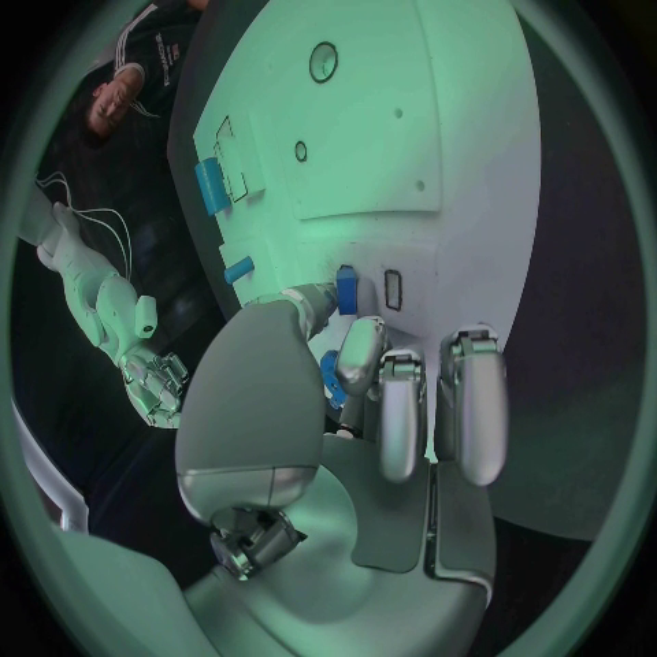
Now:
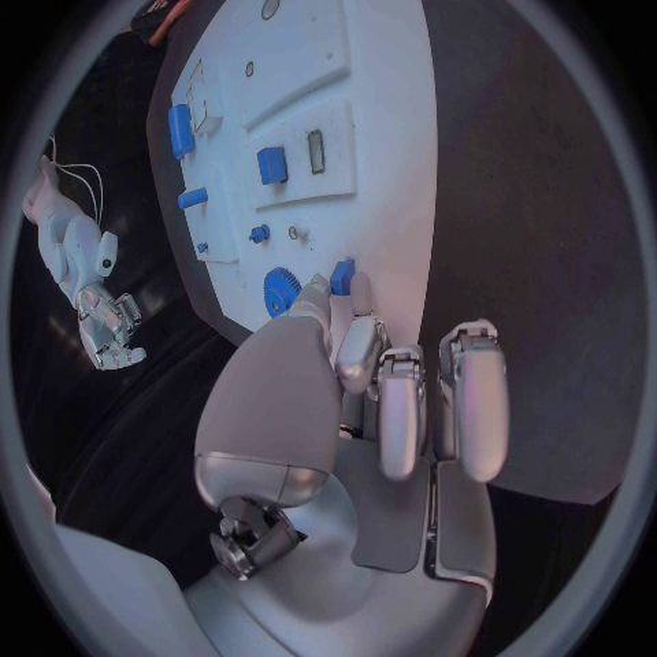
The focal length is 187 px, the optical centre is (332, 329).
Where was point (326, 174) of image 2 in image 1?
[401, 314]
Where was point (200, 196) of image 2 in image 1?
[245, 267]
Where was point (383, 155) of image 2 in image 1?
[462, 314]
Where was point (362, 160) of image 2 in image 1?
[439, 311]
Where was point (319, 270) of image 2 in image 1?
hidden
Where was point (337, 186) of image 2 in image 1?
[412, 328]
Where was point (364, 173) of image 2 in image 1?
[440, 322]
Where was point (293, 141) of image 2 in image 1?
[365, 266]
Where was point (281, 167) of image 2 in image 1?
[351, 291]
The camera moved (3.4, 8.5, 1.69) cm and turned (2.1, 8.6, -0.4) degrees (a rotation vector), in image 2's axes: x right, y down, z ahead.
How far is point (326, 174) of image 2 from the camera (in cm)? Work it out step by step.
Same point in image 1: (401, 314)
Lens distortion: too large to triangulate
Depth ≈ 11.5 cm
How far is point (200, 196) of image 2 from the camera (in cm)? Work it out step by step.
Same point in image 1: (245, 267)
Lens distortion: too large to triangulate
Depth ≈ 19.0 cm
